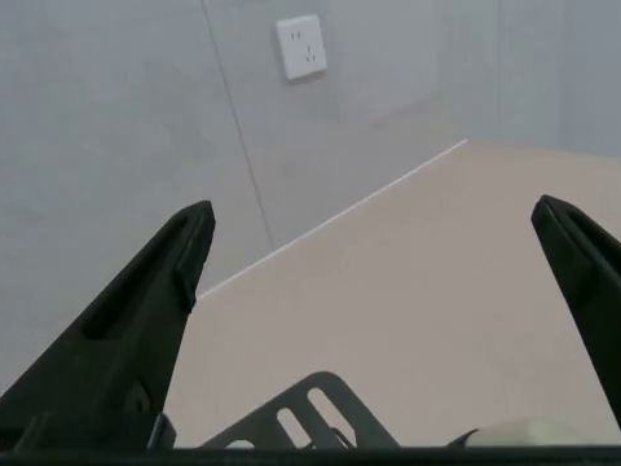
Input: Work out how far the surface at (224, 135) is from the camera's viewpoint. Answer in a sentence.
Output: The depth is 58.5 cm.
Input: Range to the surface at (130, 34)? Answer in a sentence.
Output: The camera is 48.5 cm from the surface at (130, 34).
Input: Depth estimate for the surface at (98, 215), please. Tell me briefly.
Output: 52.6 cm.
